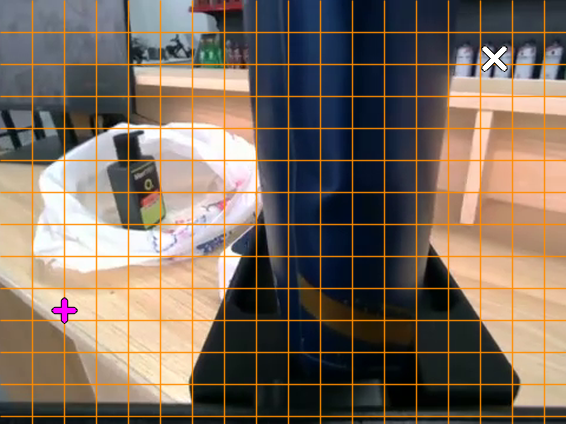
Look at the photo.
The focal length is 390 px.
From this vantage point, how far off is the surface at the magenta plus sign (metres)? 0.428 meters
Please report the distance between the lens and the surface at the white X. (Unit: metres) 1.639 meters
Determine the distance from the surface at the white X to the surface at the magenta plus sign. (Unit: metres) 1.856 meters
